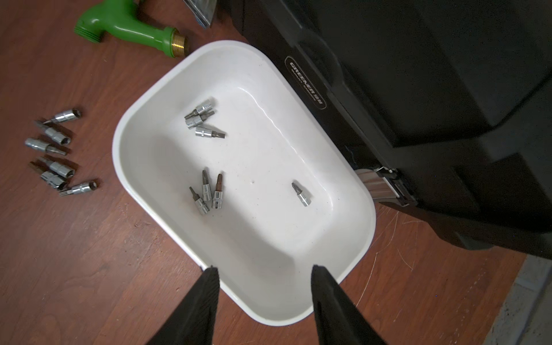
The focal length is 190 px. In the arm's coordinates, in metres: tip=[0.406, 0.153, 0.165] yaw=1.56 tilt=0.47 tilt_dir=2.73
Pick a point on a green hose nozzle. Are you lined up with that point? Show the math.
Green hose nozzle: at (112, 17)
Going straight down, the gripper lands at: (244, 209)
Gap right in the image ~ -0.131 m
Gap up in the image ~ 0.186 m
Image right, in the arm's axes = (cos(yaw), sin(yaw)) = (cos(1.56), sin(1.56)) = (0.011, 1.000)
Image up, in the arm's axes = (-sin(yaw), cos(yaw)) = (-1.000, 0.011)
Move = gap right * image right + gap up * image up = -0.131 * (0.011, 1.000) + 0.186 * (-1.000, 0.011) = (-0.187, -0.129) m
New position = tip + move = (0.406, 0.153) + (-0.187, -0.129) = (0.219, 0.024) m
Distance to move = sqrt((-0.187)**2 + (-0.129)**2) = 0.227 m
Lined up (within 0.02 m)? 0.227 >= 0.02, so no
